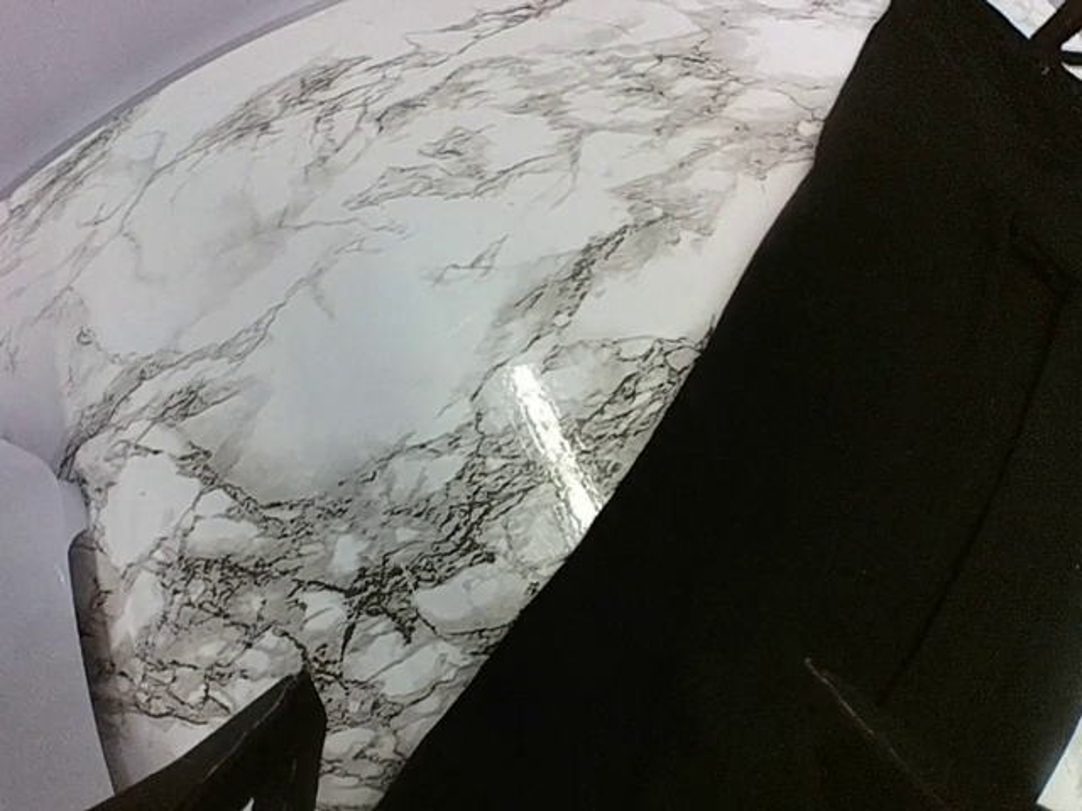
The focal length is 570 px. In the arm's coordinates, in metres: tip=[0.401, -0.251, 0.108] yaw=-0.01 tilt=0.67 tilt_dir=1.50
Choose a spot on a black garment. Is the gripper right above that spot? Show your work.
Black garment: pixel (851, 499)
Where the gripper would land: (546, 639)
Offset right in the picture ≈ 0.109 m
Offset up in the picture ≈ 0.042 m
Picture right, in the arm's axes = (cos(yaw), sin(yaw)) = (cos(-0.01), sin(-0.01)) = (1.000, -0.010)
Picture up, in the arm's axes = (-sin(yaw), cos(yaw)) = (0.010, 1.000)
Move = offset right * picture right + offset up * picture up = 0.109 * (1.000, -0.010) + 0.042 * (0.010, 1.000) = (0.109, 0.041) m
Goal = tip + move = (0.401, -0.251) + (0.109, 0.041) = (0.510, -0.210) m
Length of the move = sqrt(0.109^2 + 0.041^2) = 0.116 m
Lined up (within 0.02 m)? 0.116 >= 0.02, so no
